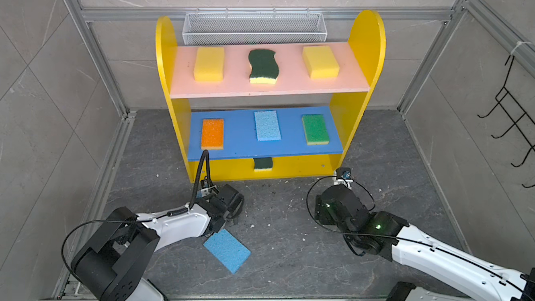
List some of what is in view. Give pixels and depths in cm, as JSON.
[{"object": "orange sponge", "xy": [212, 130], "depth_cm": 94.7}, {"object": "bright green sponge", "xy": [316, 131], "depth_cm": 94.4}, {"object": "yellow shelf with coloured boards", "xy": [267, 111], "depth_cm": 100.8}]
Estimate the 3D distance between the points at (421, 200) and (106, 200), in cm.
104.6
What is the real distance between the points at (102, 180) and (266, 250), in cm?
64.9
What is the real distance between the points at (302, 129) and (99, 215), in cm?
72.3
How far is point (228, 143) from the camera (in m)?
0.936
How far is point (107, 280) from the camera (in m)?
0.440
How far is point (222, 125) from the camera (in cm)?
96.2
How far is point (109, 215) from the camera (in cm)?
48.4
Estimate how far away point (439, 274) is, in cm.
49.7
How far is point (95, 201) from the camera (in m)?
1.021
